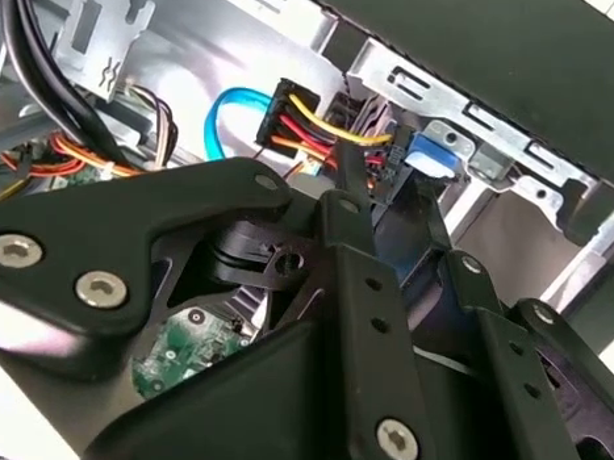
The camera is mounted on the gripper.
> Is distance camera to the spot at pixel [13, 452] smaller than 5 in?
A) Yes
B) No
A) Yes
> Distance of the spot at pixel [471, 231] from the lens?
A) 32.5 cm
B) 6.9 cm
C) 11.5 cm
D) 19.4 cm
A) 32.5 cm
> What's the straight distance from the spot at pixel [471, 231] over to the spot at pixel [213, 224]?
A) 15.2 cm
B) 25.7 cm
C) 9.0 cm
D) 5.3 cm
B) 25.7 cm
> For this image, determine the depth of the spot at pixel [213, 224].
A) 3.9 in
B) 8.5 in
A) 3.9 in
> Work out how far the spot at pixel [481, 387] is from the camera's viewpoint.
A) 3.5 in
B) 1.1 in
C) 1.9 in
A) 3.5 in
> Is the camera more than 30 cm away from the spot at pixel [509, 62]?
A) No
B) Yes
A) No
